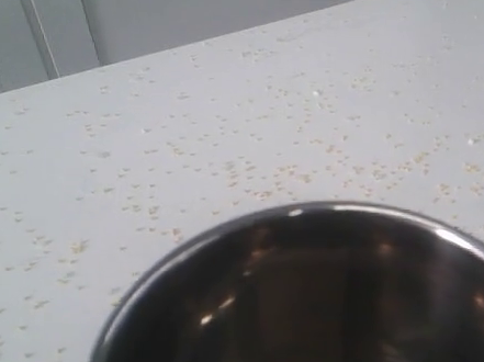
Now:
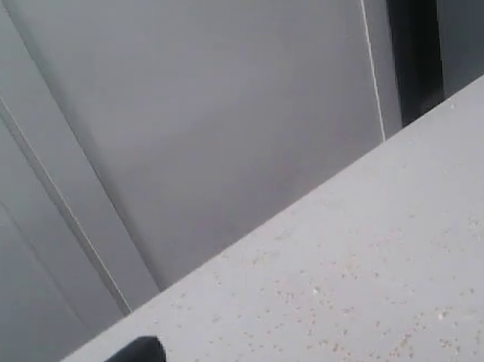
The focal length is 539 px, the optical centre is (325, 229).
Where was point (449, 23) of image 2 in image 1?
out of view
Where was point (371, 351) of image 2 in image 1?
[375, 159]
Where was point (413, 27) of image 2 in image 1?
out of view
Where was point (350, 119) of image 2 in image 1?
hidden
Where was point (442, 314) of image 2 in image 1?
[473, 140]
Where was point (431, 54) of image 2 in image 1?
out of view
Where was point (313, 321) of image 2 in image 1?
[307, 120]
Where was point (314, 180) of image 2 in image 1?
hidden
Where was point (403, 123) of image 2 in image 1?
hidden
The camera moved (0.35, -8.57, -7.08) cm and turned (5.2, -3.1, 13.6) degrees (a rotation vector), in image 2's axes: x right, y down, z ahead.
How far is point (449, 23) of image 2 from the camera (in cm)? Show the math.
Match in image 1: out of view, so can't triangulate
Estimated depth ≈ 103.9 cm
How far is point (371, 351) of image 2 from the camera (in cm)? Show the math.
Match in image 1: (375, 159)
Lens distortion: small
Without the rotation = (375, 159) rotated by (-5.2, 3.1, -13.6) degrees = (392, 194)
Parallax in y = 194 - 351 = -157 px
Pixels from centre = 194 - 229 = -35 px
Depth = (focal length × move down - pixels from centre × move ahead) / parallax = (539 × (-8.57) - (-35) × (-7.08)) / (-157) = (-4619.23 - 247.8) / (-157) = -4867.03 / (-157) = 31.0 cm
